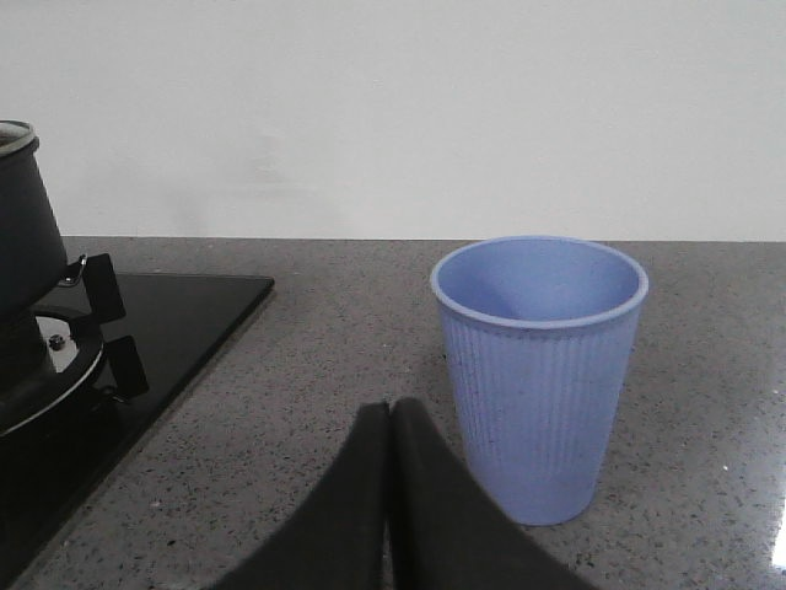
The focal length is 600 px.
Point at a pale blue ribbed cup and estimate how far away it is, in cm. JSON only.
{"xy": [538, 310], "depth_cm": 28.2}
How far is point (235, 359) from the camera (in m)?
0.403
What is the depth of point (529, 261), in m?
0.277
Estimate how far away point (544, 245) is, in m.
0.273
